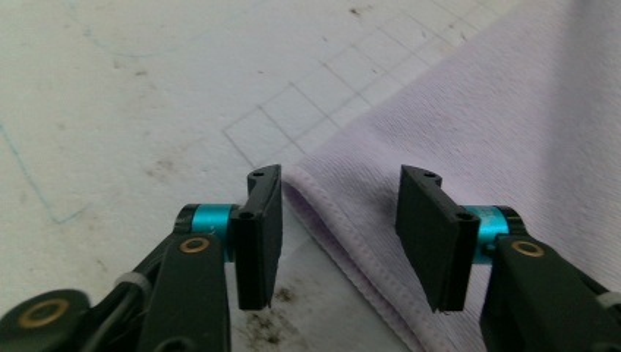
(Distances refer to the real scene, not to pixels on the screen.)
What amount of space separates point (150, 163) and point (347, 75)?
97mm

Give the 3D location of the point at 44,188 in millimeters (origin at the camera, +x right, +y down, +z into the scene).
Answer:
(-105, 5, 124)

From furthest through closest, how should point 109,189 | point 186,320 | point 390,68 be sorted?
1. point 390,68
2. point 109,189
3. point 186,320

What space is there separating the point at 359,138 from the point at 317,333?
2.76 inches

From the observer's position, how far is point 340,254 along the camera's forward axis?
0.348 feet

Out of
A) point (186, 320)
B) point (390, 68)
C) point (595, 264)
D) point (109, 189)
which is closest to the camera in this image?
point (186, 320)

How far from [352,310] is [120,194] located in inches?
3.84

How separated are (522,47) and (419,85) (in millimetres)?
69

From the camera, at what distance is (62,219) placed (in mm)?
119

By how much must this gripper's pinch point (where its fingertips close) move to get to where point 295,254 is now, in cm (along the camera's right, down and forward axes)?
(-1.5, 2.1, 0.1)

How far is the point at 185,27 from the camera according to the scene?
16.6 cm

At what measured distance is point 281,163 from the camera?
12.8 cm

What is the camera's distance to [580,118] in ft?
0.46

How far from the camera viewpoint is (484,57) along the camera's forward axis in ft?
0.52

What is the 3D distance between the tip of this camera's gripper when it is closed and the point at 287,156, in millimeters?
31

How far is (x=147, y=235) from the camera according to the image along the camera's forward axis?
11.7cm

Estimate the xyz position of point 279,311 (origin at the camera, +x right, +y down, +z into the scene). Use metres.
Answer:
(-0.011, 0.045, 0.106)

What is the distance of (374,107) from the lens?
0.14 metres

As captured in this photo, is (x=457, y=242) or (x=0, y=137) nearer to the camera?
(x=457, y=242)

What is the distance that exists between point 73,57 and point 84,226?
3.61 inches

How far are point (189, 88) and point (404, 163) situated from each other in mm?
102

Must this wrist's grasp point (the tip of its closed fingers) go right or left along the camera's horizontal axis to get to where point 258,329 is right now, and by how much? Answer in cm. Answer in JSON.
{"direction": "left", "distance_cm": 2.7}

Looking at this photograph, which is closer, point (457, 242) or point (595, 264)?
point (457, 242)

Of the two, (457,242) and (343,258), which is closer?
(457,242)

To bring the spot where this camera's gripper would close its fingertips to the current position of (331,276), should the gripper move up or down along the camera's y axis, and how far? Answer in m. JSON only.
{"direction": "down", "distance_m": 0.028}

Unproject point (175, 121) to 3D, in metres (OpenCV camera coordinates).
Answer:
(-0.060, -0.024, 0.139)

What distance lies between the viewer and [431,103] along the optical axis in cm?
13.9
